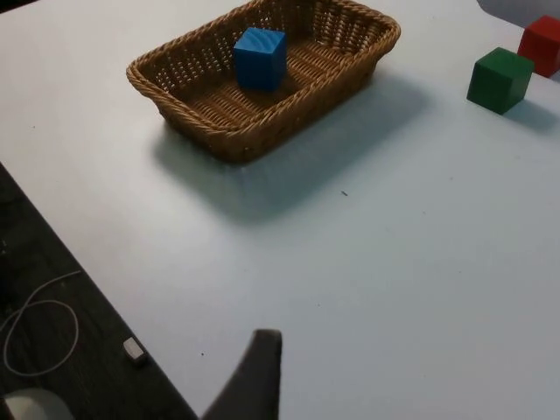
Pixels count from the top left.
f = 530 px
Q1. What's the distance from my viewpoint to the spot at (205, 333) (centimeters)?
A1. around 45 centimeters

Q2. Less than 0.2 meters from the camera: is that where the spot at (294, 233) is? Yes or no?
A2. no

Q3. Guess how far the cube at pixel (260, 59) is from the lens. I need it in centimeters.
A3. around 63 centimeters

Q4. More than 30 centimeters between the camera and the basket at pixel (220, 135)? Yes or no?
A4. yes

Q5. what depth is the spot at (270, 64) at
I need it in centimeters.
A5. around 63 centimeters

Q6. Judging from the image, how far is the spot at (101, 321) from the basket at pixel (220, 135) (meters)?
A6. around 1.04 meters

